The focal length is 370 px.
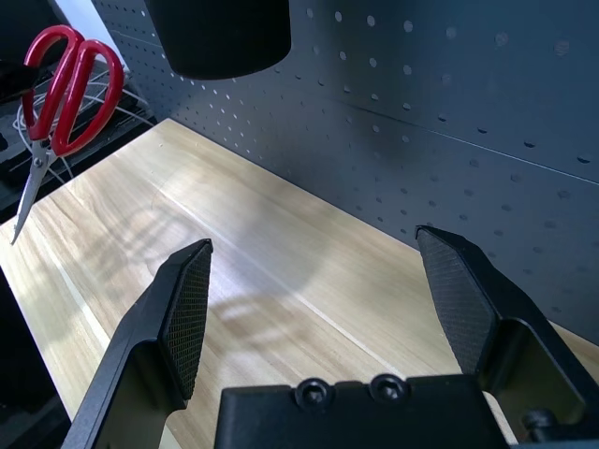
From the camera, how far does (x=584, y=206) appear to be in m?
0.20

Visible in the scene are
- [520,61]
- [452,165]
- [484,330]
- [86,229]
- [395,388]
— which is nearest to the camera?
[395,388]

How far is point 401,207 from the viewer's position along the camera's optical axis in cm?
31.0

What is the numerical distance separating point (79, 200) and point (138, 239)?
0.464 ft

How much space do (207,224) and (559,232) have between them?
31.5 cm

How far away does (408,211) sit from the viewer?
30.8cm

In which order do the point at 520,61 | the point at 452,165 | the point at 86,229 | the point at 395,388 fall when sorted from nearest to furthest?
the point at 395,388
the point at 520,61
the point at 452,165
the point at 86,229

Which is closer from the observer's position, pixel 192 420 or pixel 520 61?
pixel 520 61

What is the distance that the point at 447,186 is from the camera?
0.26 meters

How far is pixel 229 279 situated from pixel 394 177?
0.17m

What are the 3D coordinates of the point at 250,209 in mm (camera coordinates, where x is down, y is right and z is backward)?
(-17, -49, -405)

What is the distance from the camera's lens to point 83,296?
1.224 feet

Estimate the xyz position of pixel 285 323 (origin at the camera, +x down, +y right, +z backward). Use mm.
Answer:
(81, -7, -303)

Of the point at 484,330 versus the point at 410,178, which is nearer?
the point at 484,330

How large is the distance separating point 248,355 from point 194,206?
0.20 metres

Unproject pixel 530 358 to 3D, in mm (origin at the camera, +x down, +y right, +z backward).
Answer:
(29, 50, -78)

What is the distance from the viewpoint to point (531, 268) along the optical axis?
256 millimetres

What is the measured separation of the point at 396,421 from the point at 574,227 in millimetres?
216

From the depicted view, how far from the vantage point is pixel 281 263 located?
1.132 ft

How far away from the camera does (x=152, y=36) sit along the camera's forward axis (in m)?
0.43

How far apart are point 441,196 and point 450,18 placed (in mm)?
125

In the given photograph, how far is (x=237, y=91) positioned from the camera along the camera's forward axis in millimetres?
377
